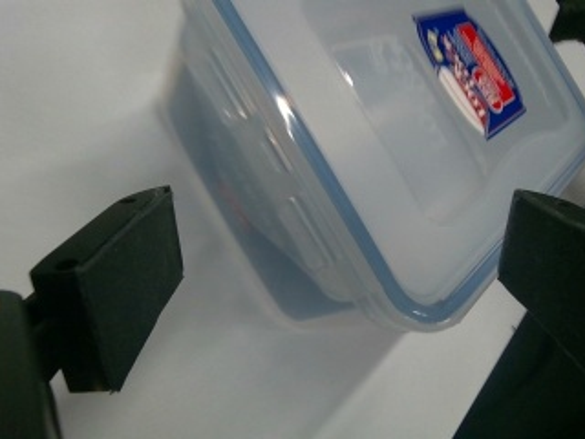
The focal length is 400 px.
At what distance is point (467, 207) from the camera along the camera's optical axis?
4.78 inches

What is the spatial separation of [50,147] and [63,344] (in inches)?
3.47

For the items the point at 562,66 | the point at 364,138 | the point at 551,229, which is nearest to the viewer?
the point at 551,229

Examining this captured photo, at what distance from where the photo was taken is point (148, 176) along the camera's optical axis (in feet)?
0.479

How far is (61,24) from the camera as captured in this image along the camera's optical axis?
149 mm

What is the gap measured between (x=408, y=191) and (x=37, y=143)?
0.387 ft

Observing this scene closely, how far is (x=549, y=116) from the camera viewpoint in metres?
0.172

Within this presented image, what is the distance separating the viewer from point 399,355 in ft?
0.572

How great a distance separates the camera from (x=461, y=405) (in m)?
0.183

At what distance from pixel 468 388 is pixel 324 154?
0.504ft

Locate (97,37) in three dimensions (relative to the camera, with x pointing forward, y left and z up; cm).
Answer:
(15.4, 7.4, 6.9)

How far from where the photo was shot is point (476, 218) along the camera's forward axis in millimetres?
123

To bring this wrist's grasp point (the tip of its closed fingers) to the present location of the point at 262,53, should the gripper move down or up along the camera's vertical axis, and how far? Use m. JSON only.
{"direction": "up", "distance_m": 0.036}

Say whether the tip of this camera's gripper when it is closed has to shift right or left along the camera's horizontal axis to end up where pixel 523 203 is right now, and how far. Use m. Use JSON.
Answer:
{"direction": "right", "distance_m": 0.041}

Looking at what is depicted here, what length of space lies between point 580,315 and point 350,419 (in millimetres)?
104

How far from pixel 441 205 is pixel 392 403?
95 mm

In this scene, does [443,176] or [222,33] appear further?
[443,176]

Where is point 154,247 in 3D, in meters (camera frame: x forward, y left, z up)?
(0.090, 0.030, -0.006)

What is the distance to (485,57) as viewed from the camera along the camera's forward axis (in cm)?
15.5

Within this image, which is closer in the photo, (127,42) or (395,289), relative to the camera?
(395,289)

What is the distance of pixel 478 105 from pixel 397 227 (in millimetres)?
68

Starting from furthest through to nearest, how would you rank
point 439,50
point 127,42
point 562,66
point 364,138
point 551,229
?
point 562,66 > point 127,42 > point 439,50 > point 364,138 > point 551,229

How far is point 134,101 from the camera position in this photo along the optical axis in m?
0.153

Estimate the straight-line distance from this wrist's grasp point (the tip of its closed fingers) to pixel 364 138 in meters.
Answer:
0.020

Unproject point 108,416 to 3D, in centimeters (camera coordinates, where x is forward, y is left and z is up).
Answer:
(11.6, 5.2, -5.6)

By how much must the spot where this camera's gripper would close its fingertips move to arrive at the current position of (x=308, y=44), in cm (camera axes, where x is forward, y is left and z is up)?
(0.1, 0.6, 4.3)

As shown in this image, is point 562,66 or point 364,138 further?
point 562,66
